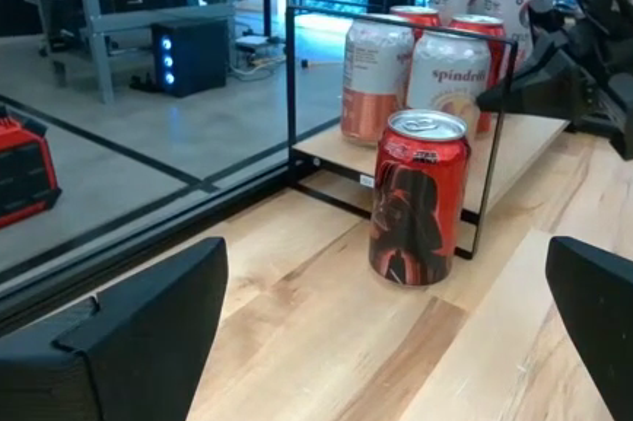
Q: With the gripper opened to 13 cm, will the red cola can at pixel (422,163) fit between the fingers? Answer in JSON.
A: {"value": true}
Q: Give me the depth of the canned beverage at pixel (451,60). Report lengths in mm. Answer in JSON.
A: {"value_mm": 377}
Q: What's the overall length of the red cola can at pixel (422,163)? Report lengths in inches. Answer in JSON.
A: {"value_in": 5.0}
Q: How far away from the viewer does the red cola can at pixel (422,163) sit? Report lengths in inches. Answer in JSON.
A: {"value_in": 11.7}
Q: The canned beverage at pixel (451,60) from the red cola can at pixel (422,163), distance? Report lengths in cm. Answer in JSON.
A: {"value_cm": 12.1}
